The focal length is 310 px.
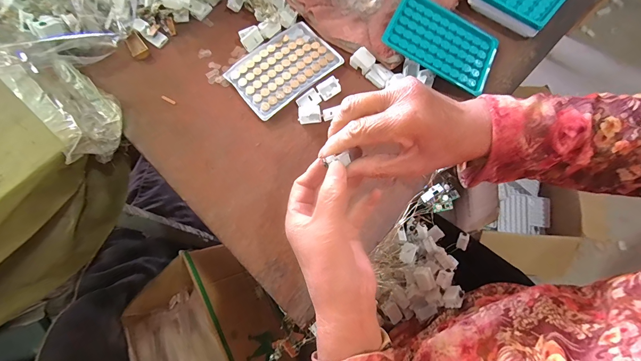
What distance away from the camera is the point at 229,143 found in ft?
1.22

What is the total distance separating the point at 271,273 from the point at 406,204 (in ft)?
0.52

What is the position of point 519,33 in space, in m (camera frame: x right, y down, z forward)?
(0.252, -0.186, 0.388)

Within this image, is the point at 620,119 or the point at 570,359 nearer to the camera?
the point at 570,359

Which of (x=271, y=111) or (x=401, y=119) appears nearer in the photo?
(x=401, y=119)

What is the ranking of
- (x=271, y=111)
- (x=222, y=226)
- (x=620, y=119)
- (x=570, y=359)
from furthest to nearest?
(x=271, y=111)
(x=222, y=226)
(x=620, y=119)
(x=570, y=359)

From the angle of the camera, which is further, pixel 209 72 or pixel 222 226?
pixel 209 72

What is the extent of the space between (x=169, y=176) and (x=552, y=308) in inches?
15.53

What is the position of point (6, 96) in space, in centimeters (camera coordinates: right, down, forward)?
(-37.6, -10.0, 36.7)

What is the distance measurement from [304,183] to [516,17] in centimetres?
34.1

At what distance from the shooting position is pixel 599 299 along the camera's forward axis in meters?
0.25

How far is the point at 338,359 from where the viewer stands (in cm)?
22.1

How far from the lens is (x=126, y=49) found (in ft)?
1.40

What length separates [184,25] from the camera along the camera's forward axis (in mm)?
435

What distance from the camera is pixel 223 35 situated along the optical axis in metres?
0.43

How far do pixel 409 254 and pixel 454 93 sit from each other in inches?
8.25

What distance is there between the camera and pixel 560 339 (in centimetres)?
21.5

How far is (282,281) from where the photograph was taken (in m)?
0.31

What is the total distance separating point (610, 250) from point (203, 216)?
1.30m

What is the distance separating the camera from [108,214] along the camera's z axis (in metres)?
0.48

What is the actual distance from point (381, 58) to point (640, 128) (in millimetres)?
247

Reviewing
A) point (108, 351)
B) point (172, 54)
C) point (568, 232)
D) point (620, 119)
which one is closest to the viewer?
point (620, 119)

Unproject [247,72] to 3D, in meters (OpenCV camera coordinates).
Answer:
(-0.092, -0.137, 0.390)
